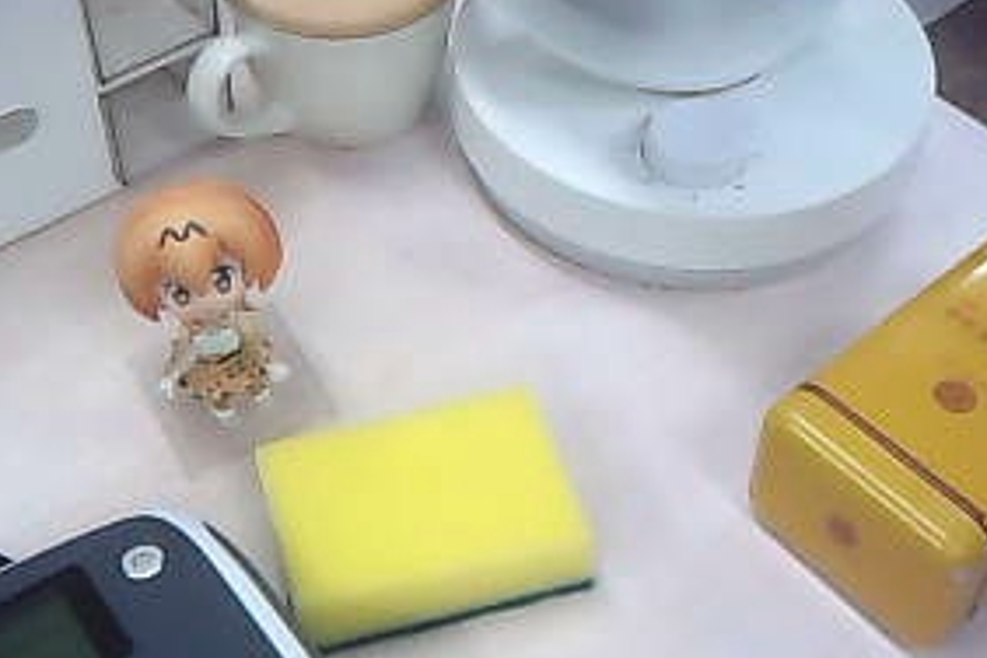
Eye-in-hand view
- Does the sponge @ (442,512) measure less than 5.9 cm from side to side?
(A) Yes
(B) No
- (B)
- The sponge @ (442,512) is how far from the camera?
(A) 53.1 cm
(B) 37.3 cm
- (A)
